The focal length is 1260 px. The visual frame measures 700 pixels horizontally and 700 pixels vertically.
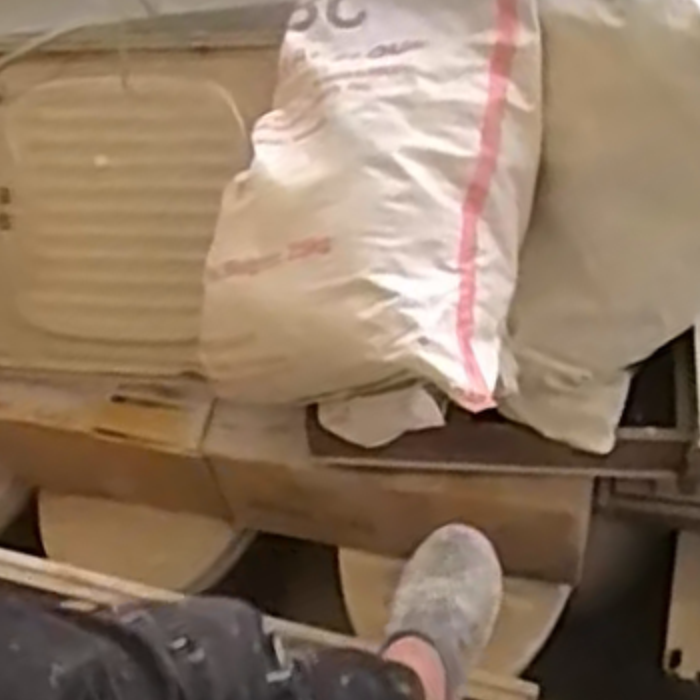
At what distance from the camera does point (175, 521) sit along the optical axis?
5.820 feet

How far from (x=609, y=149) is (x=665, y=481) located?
43.3 centimetres

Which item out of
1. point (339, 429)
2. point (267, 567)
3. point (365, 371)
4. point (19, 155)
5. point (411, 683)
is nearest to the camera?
point (411, 683)

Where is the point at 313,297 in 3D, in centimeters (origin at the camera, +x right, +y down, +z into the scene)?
(-3.7, -5.3, 127.3)

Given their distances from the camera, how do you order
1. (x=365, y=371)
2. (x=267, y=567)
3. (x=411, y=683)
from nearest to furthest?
1. (x=411, y=683)
2. (x=365, y=371)
3. (x=267, y=567)

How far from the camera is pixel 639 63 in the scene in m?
1.312

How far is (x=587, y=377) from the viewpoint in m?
1.406

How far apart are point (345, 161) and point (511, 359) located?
0.284 metres

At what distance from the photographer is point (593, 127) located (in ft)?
4.394

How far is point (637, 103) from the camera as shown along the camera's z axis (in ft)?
4.341

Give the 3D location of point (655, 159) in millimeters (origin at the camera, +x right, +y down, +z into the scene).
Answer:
(320, -200, 1333)

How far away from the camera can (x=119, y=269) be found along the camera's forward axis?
1.613 m

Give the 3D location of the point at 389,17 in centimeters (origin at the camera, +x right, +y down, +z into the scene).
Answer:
(4.3, -37.0, 141.7)

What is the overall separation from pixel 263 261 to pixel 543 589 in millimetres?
656

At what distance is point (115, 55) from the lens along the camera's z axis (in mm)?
1580

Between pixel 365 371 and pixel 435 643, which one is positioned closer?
pixel 435 643

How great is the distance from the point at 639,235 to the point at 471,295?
21.7cm

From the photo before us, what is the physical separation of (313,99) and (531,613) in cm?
76.6

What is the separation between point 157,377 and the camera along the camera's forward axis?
1.615 m

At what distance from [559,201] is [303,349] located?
0.320 meters

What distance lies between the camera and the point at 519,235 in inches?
52.29

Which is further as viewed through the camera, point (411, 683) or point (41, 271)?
point (41, 271)
